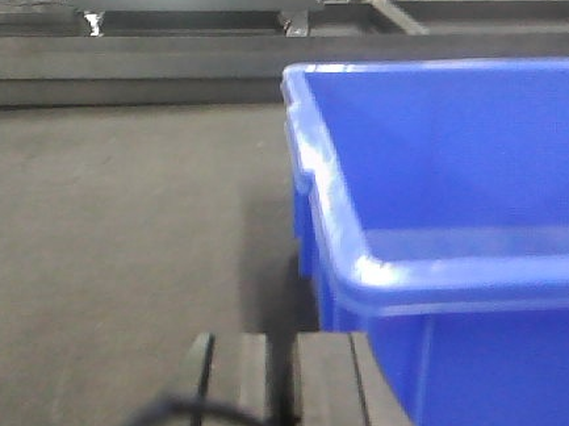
Less than 20 cm between the lens and the point at [256, 341]? True or false?
true
Please determine how far apart the point at [129, 168] and the point at [425, 335] are. Round it.
~58 cm
distance from camera to the point at [199, 237]? Round it.
~66 cm
Measure the straight-line distance from the point at [233, 246] to the point at [199, 237]. Round it.
~4 cm
For this image, is the point at [233, 246] less than 30 cm away from the camera? True or false?
false
How far apart, point to point, are the point at [268, 166] and the point at [513, 122]? Round it.
~31 cm
Given the point at [129, 168] and the point at [425, 335], return the one closer to the camera.
the point at [425, 335]
